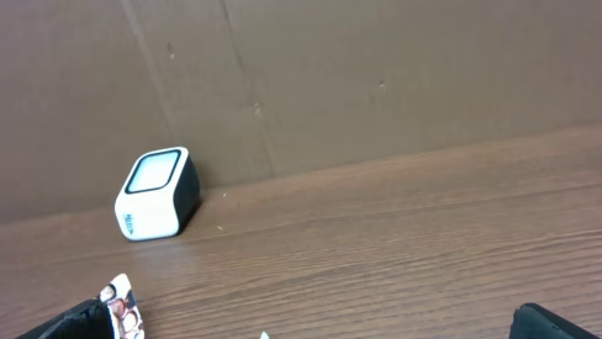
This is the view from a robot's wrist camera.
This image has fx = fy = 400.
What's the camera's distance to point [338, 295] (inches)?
14.6 in
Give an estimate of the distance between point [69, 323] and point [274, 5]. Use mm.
533 mm
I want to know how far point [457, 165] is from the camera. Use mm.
539 mm
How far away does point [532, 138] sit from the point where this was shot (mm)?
556 mm
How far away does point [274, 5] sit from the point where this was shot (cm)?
55.0 cm
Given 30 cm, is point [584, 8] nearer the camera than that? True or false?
false
